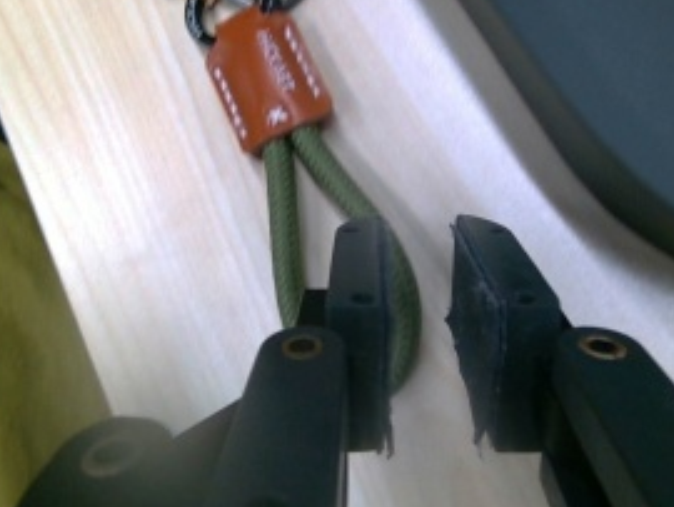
(1) Could you tell me the width of the tag located at (268, 81), in cm?
Solution: 2.5 cm
(2) What's the camera depth reading for the tag located at (268, 81), in cm?
Solution: 13.5 cm
